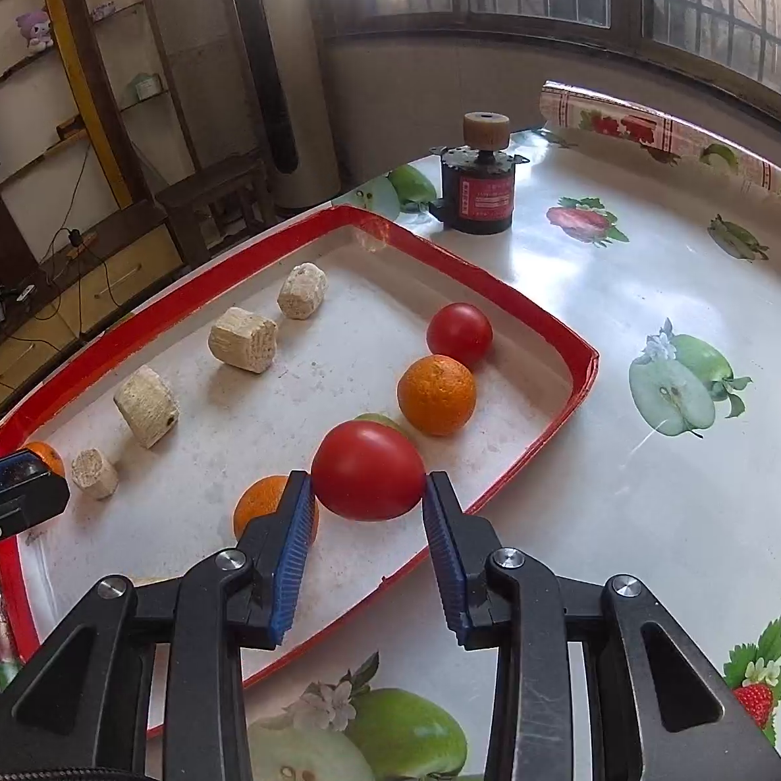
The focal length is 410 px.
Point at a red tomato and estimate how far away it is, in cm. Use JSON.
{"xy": [367, 473], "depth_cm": 11.1}
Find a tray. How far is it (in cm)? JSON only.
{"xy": [243, 429], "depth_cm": 19.7}
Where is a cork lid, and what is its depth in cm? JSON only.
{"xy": [484, 128], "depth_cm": 23.1}
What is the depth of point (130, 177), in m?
1.497
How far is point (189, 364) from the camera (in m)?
0.230
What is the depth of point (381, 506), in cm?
11.3
